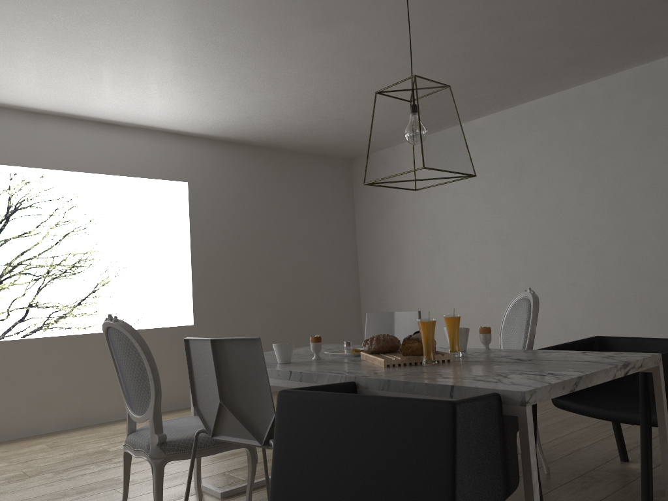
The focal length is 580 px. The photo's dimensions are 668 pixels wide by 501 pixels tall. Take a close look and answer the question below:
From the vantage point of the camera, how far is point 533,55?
387 cm

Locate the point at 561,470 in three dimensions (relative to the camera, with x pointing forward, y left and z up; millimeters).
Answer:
(2619, -1032, -997)

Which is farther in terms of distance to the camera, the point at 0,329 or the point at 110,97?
the point at 0,329

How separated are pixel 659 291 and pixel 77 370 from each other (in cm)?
427

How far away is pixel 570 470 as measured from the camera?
261cm

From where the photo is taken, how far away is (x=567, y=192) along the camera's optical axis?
4570mm

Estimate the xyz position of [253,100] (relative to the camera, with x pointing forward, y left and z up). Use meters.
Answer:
(4.40, 0.61, 1.14)

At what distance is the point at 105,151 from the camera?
15.4 ft

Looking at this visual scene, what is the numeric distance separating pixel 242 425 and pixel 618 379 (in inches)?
68.1

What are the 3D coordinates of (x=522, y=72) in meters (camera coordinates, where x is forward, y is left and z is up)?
(4.15, -1.36, 1.28)

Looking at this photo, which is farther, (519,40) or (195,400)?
(519,40)

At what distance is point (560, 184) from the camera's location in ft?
15.1

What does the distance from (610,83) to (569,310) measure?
68.8 inches

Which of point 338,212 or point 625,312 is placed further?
point 338,212

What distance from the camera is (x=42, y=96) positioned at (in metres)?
4.05

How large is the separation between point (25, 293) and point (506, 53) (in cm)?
399

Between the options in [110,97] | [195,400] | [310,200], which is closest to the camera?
[195,400]

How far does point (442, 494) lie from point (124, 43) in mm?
3051

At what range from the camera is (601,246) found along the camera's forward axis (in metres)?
4.37

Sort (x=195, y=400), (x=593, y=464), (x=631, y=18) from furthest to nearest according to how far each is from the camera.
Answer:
(x=631, y=18)
(x=593, y=464)
(x=195, y=400)

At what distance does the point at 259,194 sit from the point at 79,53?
7.92ft

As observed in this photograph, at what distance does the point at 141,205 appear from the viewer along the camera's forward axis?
5.26 m

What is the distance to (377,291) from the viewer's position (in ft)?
20.2
